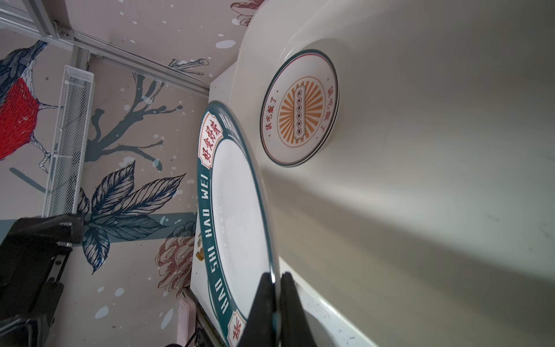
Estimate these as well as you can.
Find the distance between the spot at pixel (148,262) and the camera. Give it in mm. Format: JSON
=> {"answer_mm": 677}
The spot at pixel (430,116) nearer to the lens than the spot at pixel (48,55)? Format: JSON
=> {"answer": true}
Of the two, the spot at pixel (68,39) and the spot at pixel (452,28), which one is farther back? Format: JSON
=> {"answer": "spot at pixel (68,39)"}
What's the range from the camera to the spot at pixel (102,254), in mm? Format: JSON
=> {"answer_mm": 602}
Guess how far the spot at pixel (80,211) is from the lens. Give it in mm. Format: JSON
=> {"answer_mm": 568}
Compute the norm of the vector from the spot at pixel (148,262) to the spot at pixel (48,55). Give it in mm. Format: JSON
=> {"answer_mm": 628}
